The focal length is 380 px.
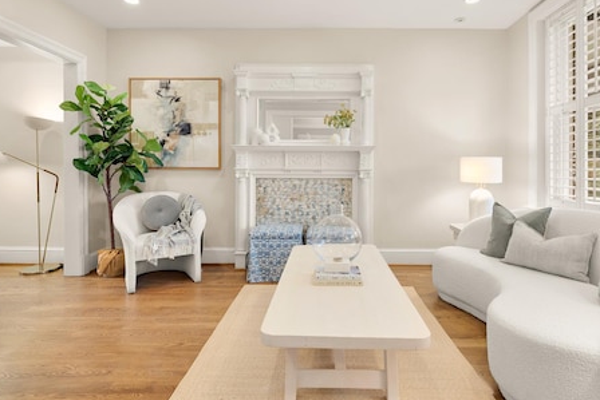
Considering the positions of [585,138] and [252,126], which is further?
[252,126]

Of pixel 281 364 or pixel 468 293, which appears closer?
pixel 281 364

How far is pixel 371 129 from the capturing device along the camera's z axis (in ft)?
13.7

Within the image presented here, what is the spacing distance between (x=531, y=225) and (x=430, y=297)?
1016mm

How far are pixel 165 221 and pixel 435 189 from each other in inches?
116

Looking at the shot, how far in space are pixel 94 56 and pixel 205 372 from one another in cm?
366

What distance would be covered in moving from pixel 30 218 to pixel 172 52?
8.15 ft

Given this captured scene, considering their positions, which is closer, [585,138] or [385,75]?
[585,138]

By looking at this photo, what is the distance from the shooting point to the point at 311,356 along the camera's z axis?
2.31 m

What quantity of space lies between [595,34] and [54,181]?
5.52 meters

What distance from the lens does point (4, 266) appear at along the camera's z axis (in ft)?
14.8

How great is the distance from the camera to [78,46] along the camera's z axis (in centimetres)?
392

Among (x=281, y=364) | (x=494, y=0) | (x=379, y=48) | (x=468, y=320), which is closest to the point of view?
(x=281, y=364)

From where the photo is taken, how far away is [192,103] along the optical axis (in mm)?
4367

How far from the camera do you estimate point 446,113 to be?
13.7 feet

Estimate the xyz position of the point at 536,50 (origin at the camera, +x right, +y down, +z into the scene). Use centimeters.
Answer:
(235, -149, 355)

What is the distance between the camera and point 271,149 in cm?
421

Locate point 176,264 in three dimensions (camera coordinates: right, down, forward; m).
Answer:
(-1.31, 0.67, 4.23)

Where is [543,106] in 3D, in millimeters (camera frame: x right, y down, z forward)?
(2391, -924, 3547)

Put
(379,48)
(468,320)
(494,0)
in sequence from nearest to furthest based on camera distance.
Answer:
1. (468,320)
2. (494,0)
3. (379,48)

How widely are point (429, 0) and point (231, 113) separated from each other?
2394mm

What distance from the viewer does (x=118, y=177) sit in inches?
177

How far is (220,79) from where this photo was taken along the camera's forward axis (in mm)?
4314
